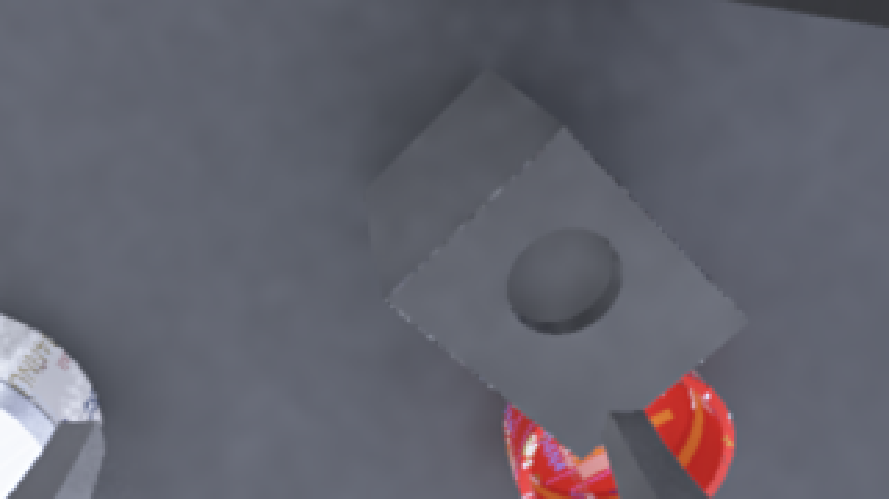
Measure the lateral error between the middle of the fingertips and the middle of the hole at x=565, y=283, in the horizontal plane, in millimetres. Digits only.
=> 50
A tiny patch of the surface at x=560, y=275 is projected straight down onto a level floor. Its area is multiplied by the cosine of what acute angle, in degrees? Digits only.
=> 0
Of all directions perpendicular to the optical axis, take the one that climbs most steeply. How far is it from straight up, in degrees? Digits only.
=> 63
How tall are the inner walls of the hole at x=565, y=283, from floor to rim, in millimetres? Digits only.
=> 6
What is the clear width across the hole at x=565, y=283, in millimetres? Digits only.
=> 27
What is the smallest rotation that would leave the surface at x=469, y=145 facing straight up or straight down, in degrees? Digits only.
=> 90
